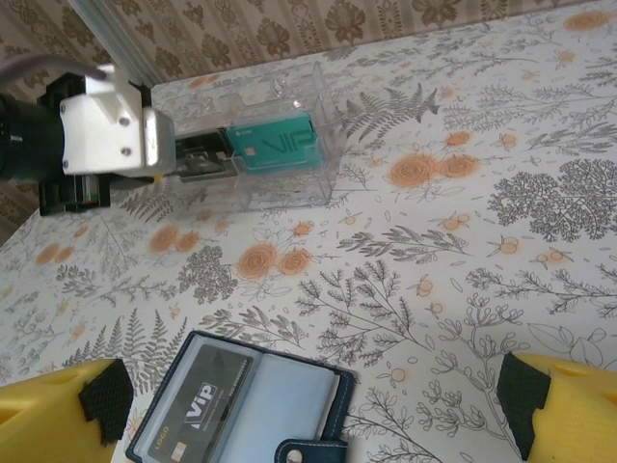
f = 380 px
1. Looking at the picture, what's the actual width of the teal credit card seen at x=277, y=145, in centimeters?
5.4 centimetres.
2. Which has more distance from the camera: the black VIP card seen at x=189, y=433 or the teal credit card seen at x=277, y=145?
The teal credit card.
3. How far from the card holder seen at x=170, y=439 is the black VIP card seen at x=189, y=433, in centimeters?
1.6 centimetres.
